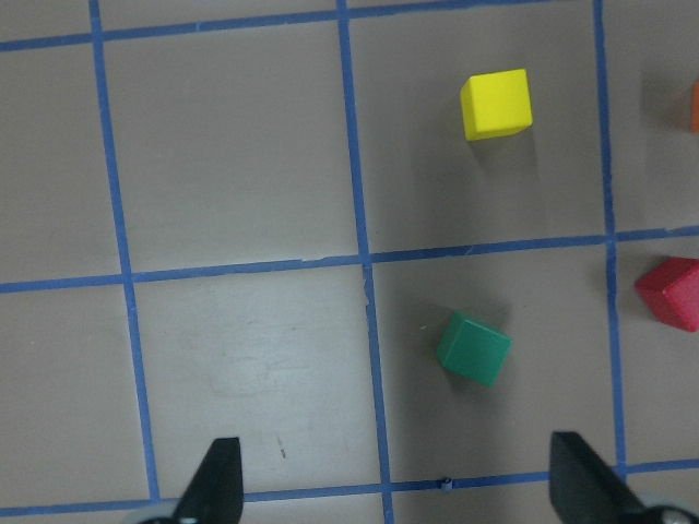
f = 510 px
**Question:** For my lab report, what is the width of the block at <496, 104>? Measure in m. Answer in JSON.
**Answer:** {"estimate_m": 0.058}

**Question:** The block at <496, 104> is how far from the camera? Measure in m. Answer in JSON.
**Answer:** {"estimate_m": 0.439}

